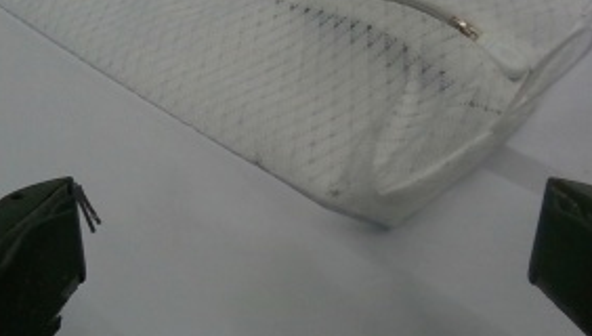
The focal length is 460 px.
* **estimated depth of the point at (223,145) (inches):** 6.4
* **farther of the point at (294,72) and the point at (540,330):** point at (294,72)
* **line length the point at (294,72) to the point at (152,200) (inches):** 2.8
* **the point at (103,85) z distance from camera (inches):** 7.1
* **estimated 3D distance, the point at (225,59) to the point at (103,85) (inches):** 2.0
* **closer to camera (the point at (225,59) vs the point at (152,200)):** point at (152,200)
